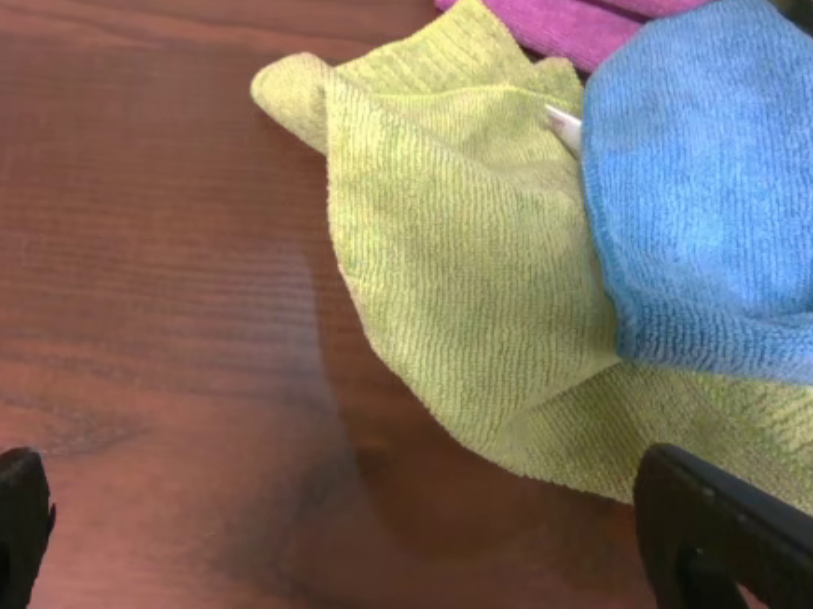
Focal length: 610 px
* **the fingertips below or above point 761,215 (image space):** Below.
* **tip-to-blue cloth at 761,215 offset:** Right: 5 in, up: 0 in, forward: 4 in.
